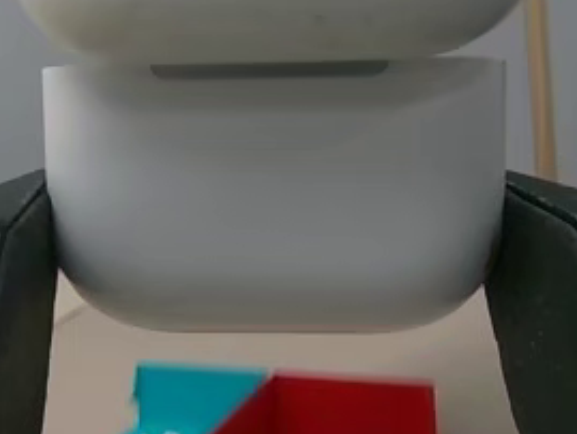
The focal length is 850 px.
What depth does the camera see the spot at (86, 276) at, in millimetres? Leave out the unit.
92

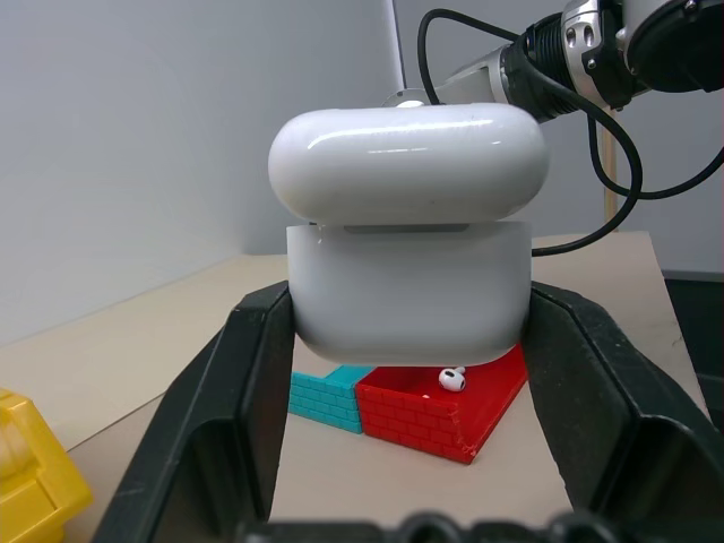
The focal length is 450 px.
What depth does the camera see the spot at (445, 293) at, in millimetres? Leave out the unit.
87

